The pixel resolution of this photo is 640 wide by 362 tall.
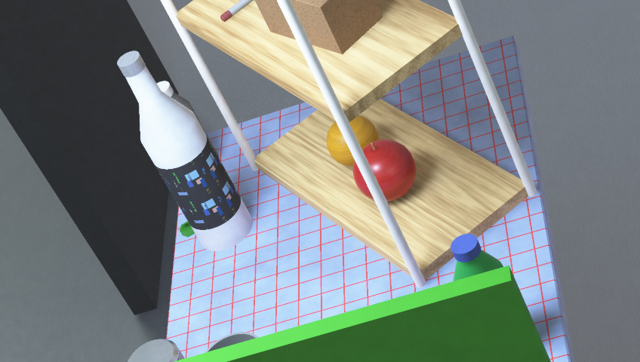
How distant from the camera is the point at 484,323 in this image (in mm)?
1484

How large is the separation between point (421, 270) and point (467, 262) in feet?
0.720

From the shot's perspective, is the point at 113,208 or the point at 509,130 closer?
the point at 509,130

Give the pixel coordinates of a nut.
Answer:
(186, 229)

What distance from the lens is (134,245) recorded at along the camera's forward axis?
337.4 centimetres

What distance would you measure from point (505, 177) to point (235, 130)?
39.8 centimetres

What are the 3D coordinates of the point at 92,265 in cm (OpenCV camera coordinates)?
(-50.0, 18.5, 359.3)

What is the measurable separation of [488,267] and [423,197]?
0.320 meters

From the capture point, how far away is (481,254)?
5.712 ft

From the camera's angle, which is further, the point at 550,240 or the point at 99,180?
the point at 99,180

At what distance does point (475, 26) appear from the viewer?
371.5cm

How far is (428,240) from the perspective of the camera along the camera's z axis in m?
1.986

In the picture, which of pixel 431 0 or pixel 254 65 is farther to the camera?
pixel 431 0

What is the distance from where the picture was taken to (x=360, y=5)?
73.99 inches

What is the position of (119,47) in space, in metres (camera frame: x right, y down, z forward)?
(-0.448, -0.300, 3.653)

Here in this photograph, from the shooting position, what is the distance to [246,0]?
6.689 ft

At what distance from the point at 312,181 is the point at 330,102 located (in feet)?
1.291

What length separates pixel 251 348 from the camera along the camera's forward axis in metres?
1.514
